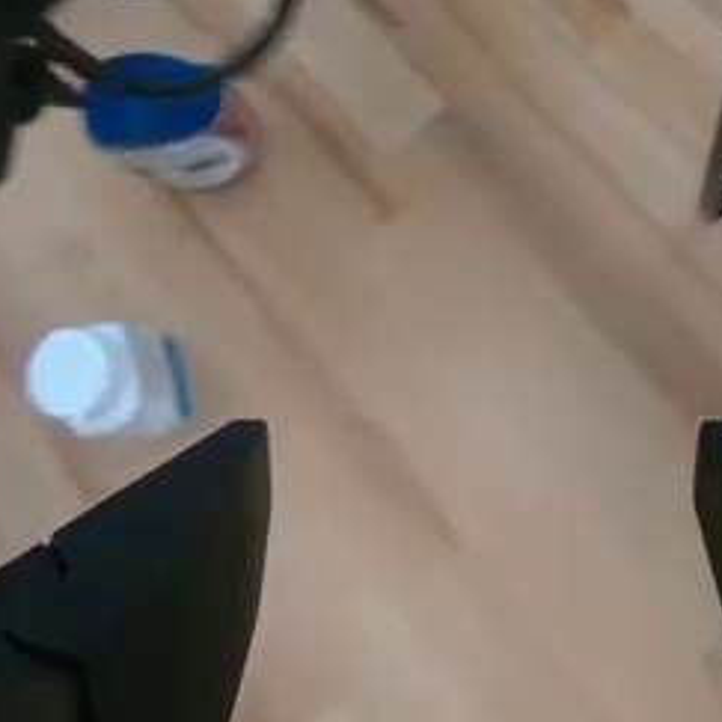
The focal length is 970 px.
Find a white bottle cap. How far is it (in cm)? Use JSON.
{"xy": [75, 378], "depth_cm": 41.5}
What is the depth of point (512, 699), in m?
0.426
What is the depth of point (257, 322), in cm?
49.2
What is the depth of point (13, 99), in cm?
31.8
